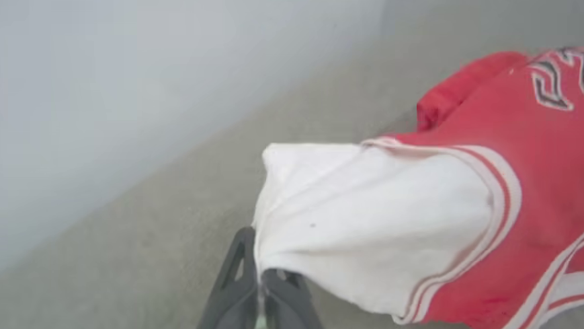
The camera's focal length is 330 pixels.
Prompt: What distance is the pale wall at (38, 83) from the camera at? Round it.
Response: 0.31 metres

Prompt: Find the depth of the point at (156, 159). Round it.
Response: 0.45 metres

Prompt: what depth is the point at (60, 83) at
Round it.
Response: 0.32 metres

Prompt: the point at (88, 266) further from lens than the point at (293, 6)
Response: no

